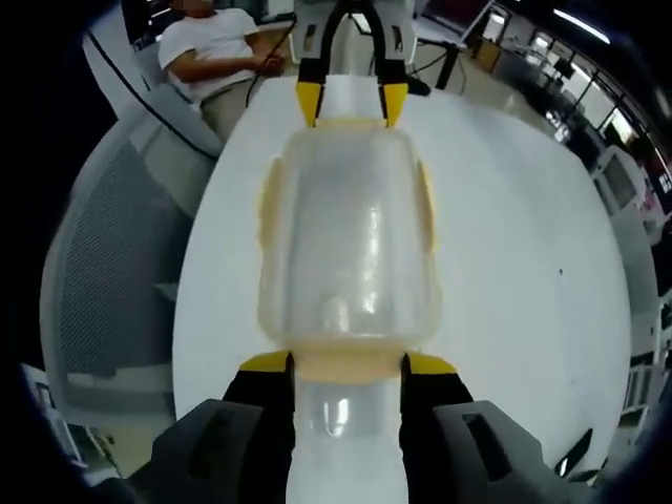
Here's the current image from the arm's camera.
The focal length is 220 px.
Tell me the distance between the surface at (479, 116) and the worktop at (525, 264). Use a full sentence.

The distance of the surface at (479, 116) from the worktop at (525, 264) is about 39.0 cm.

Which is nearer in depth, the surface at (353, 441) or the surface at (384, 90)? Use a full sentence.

Of the surface at (384, 90) and the surface at (353, 441), the one nearer the lens is the surface at (384, 90).

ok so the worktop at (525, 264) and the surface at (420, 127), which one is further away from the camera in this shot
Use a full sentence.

Between the worktop at (525, 264) and the surface at (420, 127), the more distant from the lens is the surface at (420, 127).

